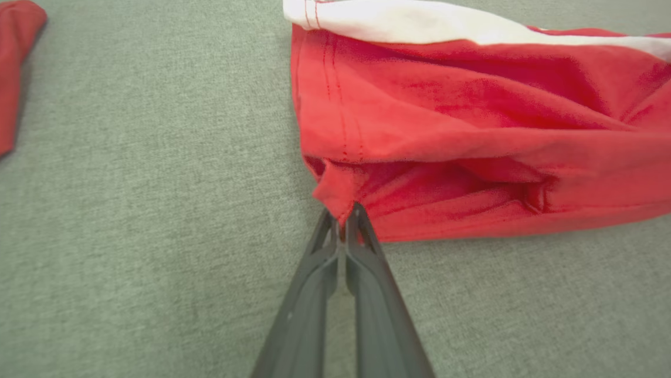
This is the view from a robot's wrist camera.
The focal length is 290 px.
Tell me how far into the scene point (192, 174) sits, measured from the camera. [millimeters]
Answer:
Around 117 mm
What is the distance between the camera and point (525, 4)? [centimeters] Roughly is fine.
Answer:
Around 22 cm
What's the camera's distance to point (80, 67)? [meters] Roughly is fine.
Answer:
Around 0.15 m
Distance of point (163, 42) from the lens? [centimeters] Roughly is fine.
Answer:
Around 16 cm
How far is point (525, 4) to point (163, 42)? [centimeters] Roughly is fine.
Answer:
Around 27 cm
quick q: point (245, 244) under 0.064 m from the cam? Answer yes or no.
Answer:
No
